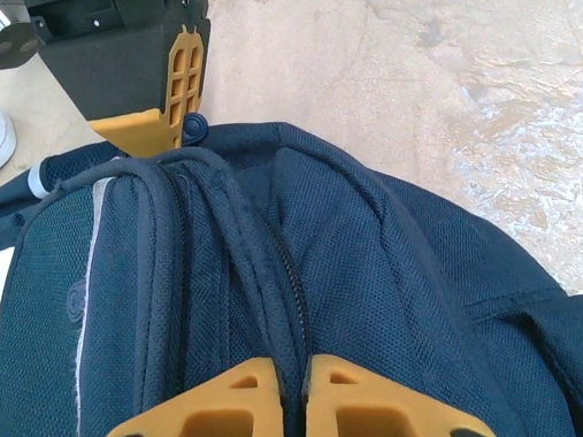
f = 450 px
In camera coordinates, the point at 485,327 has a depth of 0.136 m.
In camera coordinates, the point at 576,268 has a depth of 0.204 m.
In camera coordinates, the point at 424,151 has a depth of 0.257 m.
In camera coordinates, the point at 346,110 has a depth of 0.291 m.
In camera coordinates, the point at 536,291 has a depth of 0.143 m.
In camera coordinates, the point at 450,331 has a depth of 0.112 m.
